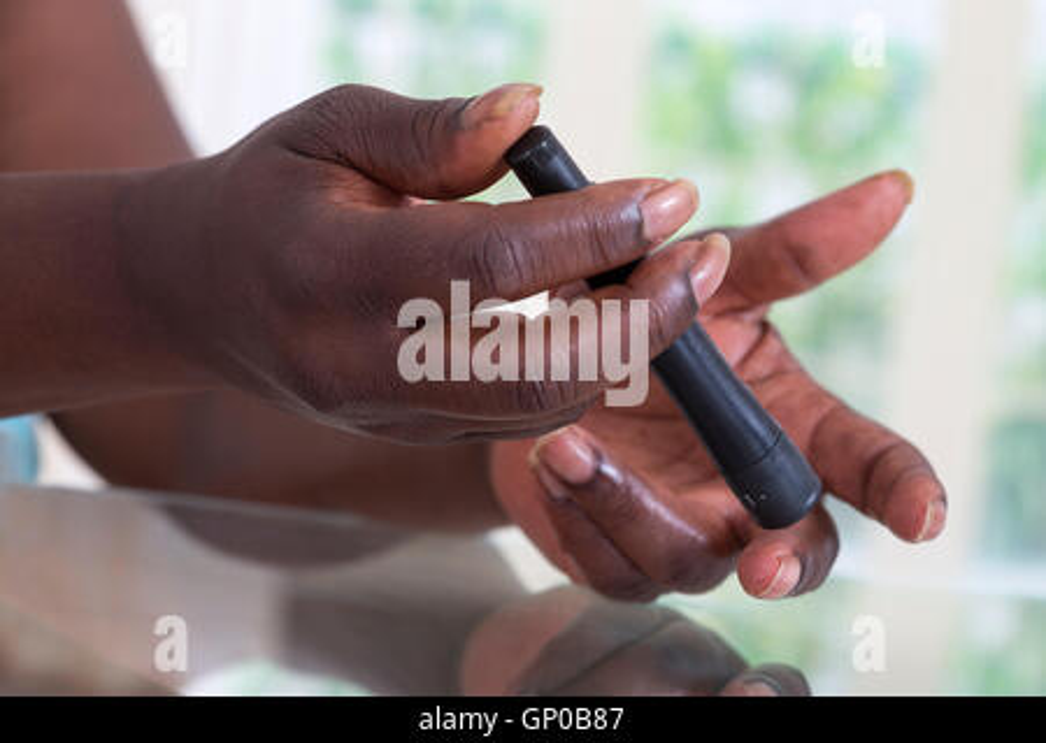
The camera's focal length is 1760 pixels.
How far is the black lancet device at (696,377) to the surface at (433,258), in inches? Return JSON.
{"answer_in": 2.6}
Less than 10 inches from the camera: is that where the black lancet device is? Return JSON.
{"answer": false}
Measure the straight-line distance from the surface at (635,495) to the surface at (133,326). Answer in inches. Return JSON.
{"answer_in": 4.9}
How far is the surface at (133,326) from me, looking through this camera, in inches? Return JSON.
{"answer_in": 14.9}
